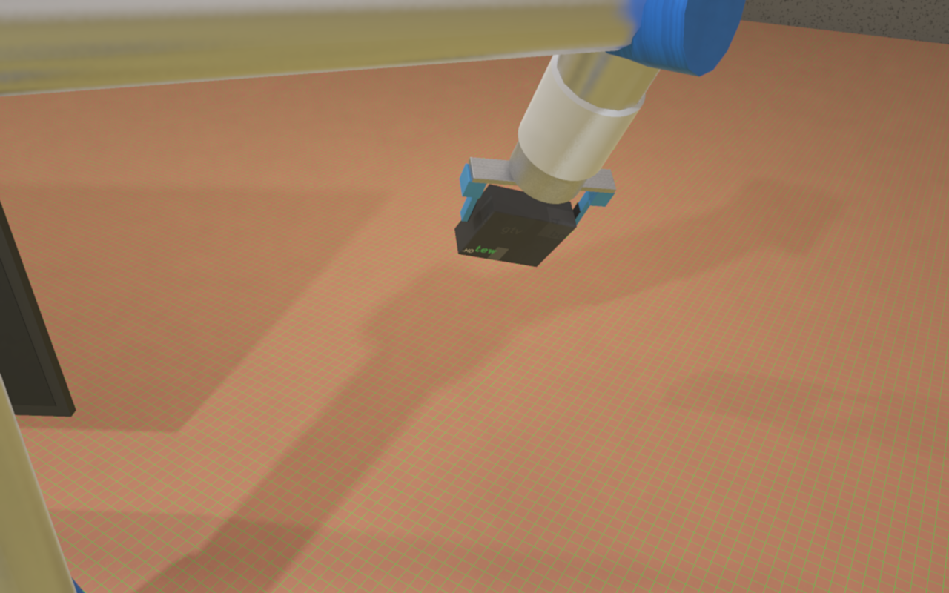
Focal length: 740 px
(1) Ranking pixel (88, 149) and pixel (653, 522) by distance from the camera, which comes out farther?
Solution: Pixel (88, 149)
(2) If I'm looking through this camera, how far away is the box @ (514, 227)?
Solution: 648 mm
(3) how far away is pixel (500, 188) from the camera in this shot
Solution: 640 mm
